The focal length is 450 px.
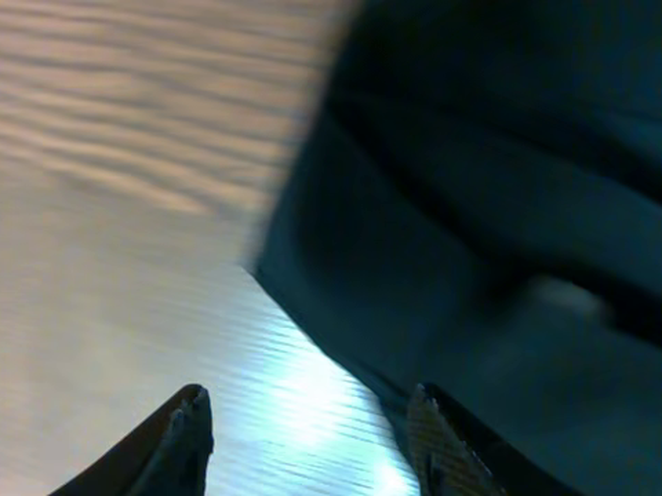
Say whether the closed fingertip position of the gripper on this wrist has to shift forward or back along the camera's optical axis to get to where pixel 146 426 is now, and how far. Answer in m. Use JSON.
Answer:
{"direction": "back", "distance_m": 0.024}

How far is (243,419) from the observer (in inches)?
8.35

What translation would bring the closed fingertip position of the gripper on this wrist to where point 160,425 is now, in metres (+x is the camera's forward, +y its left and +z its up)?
(-0.024, 0.022, 0.005)

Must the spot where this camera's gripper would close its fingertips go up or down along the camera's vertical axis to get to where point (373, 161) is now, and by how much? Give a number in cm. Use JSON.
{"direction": "up", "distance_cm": 6.8}

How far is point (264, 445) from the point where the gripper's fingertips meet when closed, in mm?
136

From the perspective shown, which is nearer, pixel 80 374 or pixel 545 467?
pixel 545 467

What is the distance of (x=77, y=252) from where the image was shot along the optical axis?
210 millimetres

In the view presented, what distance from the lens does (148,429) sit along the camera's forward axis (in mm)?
70

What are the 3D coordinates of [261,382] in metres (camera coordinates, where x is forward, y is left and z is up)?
(0.208, 0.033, -0.063)

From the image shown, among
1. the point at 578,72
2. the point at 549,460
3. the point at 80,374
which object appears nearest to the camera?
the point at 578,72

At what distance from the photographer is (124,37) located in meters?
0.189

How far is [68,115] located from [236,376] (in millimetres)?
144

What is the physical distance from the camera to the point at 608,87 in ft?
0.541

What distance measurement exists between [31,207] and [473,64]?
0.685ft

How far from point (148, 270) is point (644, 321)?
0.688 ft

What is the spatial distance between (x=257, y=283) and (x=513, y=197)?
0.366 feet

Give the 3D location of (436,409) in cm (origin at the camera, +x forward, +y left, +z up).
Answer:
(7.9, -1.8, -2.8)

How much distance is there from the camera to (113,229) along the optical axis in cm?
20.5

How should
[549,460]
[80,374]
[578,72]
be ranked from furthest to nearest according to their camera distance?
1. [80,374]
2. [549,460]
3. [578,72]

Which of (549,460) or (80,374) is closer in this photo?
(549,460)

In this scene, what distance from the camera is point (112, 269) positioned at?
20.9 centimetres

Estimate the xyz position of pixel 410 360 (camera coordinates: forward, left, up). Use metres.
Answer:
(0.191, -0.033, -0.048)

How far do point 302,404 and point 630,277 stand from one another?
144 mm

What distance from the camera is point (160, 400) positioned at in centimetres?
21.7

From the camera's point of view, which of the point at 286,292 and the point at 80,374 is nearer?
the point at 286,292

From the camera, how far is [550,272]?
7.05 inches

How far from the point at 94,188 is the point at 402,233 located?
5.58 inches
